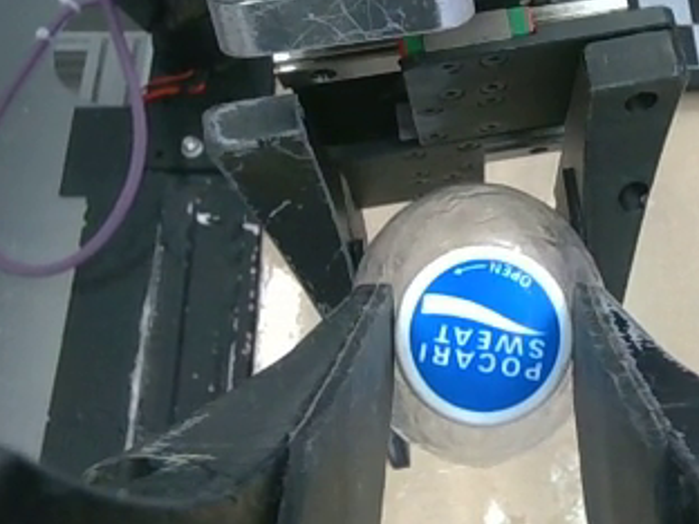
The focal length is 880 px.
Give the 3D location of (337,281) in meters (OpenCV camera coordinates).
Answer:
(-0.003, 0.005, 0.225)

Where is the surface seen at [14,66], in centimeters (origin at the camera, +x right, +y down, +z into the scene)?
(-22.4, -13.3, 62.6)

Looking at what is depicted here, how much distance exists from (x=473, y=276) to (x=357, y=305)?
0.022m

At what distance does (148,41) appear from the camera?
23.91 inches

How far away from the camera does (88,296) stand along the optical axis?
559 millimetres

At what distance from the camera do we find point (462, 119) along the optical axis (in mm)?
216

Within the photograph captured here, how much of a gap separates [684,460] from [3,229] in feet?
1.846

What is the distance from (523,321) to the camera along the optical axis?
140 mm

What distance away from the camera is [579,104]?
192mm

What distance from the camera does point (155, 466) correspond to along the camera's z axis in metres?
0.079

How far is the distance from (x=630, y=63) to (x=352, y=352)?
0.339 ft

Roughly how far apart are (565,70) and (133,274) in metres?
0.411

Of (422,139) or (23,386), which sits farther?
(23,386)

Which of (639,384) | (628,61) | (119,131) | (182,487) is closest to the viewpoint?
(182,487)

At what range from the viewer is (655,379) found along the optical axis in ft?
0.318

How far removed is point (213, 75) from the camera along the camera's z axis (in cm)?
60.1

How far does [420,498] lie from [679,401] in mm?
427

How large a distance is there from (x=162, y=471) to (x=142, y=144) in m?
0.491

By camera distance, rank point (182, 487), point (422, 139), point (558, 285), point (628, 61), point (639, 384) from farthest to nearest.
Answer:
point (422, 139)
point (628, 61)
point (558, 285)
point (639, 384)
point (182, 487)

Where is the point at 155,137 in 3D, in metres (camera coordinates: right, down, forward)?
(-0.123, -0.081, 0.592)

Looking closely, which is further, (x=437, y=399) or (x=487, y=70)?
(x=487, y=70)

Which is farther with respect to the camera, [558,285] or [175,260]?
[175,260]

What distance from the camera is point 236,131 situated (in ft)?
0.616
